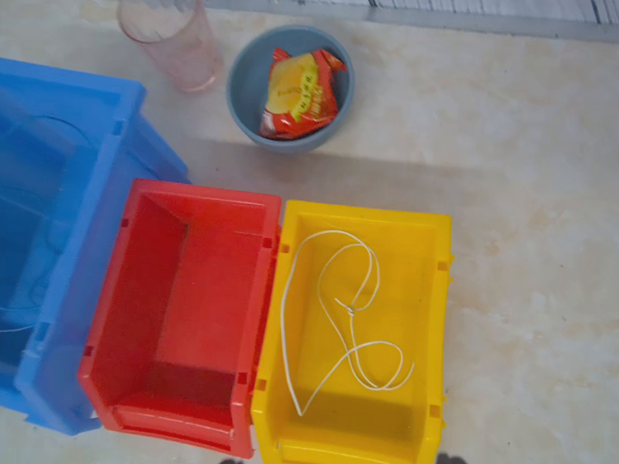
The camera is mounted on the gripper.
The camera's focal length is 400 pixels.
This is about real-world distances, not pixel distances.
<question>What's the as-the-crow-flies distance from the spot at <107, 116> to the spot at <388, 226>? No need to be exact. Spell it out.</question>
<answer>Nine inches.</answer>
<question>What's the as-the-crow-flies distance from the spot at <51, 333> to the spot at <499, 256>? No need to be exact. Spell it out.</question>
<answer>Thirteen inches.</answer>
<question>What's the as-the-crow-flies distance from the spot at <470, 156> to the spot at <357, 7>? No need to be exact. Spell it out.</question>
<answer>Eight inches.</answer>
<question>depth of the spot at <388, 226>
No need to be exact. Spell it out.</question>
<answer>Eleven inches.</answer>
